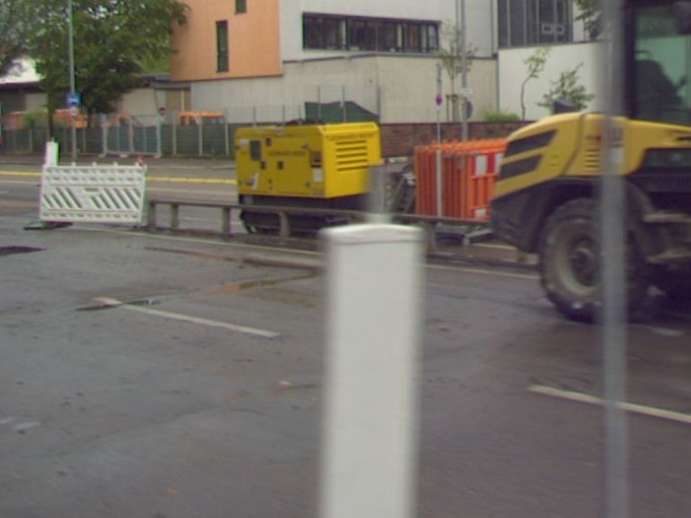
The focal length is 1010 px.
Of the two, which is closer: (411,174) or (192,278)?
(192,278)

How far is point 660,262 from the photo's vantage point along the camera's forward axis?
7568mm

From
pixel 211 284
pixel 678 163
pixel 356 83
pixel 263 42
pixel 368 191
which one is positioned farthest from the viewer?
pixel 263 42

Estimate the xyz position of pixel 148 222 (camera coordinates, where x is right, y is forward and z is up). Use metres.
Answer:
(-3.18, 17.48, 0.63)

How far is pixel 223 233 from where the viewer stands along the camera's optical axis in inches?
623

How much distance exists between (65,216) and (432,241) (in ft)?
25.1

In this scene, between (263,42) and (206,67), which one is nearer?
(263,42)

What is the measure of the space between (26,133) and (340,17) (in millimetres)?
22908

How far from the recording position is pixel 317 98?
45377 millimetres

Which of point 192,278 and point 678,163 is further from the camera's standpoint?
point 192,278

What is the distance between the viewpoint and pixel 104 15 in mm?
59598

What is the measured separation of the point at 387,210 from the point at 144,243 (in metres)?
3.55

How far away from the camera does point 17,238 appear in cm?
1668

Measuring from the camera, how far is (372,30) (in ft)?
198

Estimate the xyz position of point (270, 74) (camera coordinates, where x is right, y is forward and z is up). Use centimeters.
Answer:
(-391, 5433, 955)

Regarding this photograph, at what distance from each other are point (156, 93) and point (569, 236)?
70102 mm

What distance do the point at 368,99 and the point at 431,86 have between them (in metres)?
3.53

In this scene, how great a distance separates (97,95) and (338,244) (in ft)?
156

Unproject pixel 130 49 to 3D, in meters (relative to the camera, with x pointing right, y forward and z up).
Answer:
(-11.62, 57.21, 11.25)

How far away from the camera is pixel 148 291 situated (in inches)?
415

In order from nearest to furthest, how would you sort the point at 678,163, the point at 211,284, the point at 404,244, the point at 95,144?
the point at 678,163 < the point at 211,284 < the point at 404,244 < the point at 95,144

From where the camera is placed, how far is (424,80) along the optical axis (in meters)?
49.1

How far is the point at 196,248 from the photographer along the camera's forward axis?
14.3 m
